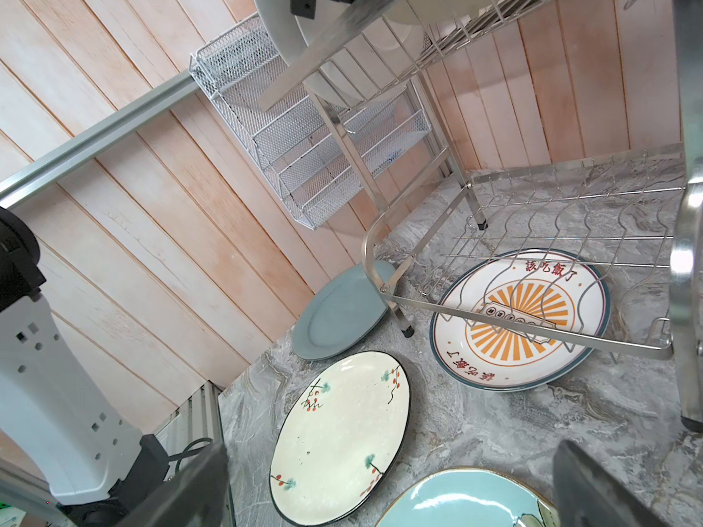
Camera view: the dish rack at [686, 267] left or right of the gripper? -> right
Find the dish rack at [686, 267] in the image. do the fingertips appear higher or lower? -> lower
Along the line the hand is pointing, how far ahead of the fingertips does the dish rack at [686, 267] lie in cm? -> 11 centimeters
